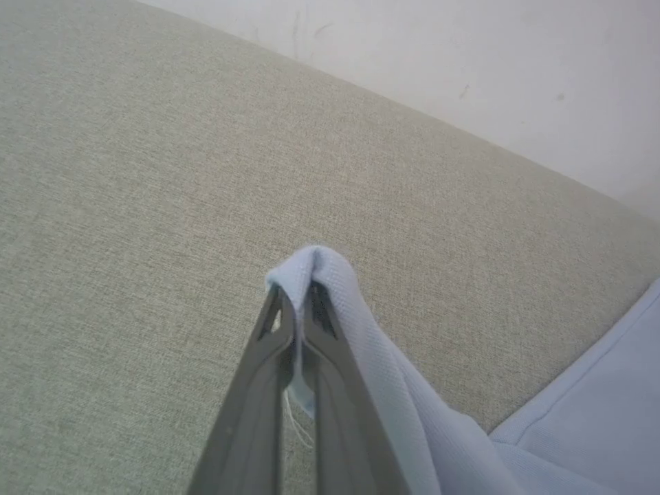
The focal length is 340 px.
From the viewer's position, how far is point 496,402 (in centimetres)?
18.7

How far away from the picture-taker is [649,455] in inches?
7.69

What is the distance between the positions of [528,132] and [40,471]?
667mm

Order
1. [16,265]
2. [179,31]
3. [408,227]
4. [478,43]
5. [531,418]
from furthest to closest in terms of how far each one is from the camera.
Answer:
[478,43] > [179,31] > [408,227] > [531,418] > [16,265]

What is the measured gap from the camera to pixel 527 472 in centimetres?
17.1

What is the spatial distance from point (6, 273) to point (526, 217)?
0.35m

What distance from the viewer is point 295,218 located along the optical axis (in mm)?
214

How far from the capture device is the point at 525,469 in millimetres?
171

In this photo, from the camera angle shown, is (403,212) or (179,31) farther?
(179,31)

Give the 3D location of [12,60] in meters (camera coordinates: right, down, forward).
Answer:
(-0.241, -0.142, 0.228)

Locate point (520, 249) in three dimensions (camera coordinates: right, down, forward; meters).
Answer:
(0.142, 0.002, 0.261)

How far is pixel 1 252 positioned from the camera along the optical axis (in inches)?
5.90

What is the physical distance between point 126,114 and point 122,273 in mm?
130

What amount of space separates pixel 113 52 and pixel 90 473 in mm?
309

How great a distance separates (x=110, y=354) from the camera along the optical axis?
14.3 cm

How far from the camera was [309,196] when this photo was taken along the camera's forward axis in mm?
230

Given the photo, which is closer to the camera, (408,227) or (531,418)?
(531,418)

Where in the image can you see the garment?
(319,275)
